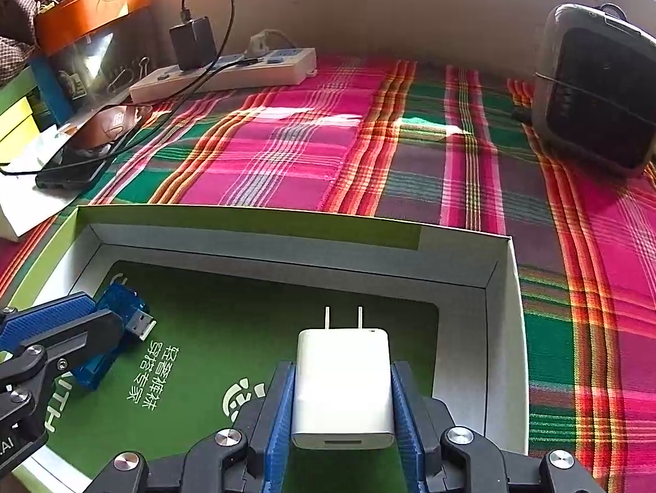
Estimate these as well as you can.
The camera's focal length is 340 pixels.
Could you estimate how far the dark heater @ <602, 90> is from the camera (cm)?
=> 16.6 cm.
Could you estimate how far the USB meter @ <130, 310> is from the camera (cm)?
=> 14.3 cm.
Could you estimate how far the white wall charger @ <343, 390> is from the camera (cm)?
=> 10.6 cm.
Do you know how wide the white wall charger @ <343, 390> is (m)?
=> 0.031 m.
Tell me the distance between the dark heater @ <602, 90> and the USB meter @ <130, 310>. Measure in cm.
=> 33.7 cm.
